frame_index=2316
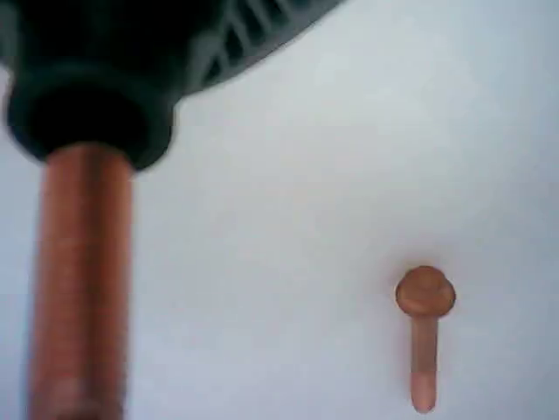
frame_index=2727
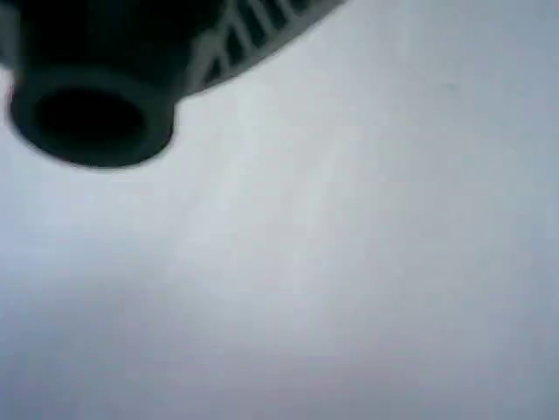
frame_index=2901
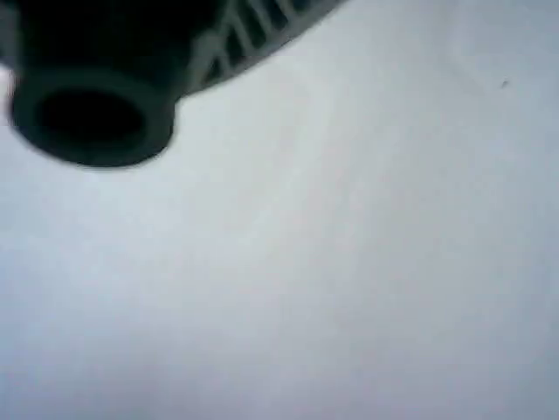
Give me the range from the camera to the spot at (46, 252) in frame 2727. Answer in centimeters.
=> From where the picture was taken, the spot at (46, 252) in frame 2727 is about 19.5 cm away.
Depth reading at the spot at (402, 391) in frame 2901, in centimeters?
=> The distance from the camera to the spot at (402, 391) in frame 2901 is 23.4 cm.
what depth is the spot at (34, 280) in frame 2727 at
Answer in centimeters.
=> The range from the camera to the spot at (34, 280) in frame 2727 is 20.0 cm.
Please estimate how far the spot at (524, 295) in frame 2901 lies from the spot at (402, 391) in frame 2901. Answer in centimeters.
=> The distance of the spot at (524, 295) in frame 2901 from the spot at (402, 391) in frame 2901 is about 8.9 cm.
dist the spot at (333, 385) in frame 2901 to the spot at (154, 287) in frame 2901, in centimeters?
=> The Euclidean distance from the spot at (333, 385) in frame 2901 to the spot at (154, 287) in frame 2901 measures 11.9 cm.
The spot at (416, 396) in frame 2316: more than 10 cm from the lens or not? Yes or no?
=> Yes.
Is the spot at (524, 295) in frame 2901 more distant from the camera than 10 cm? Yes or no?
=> Yes.
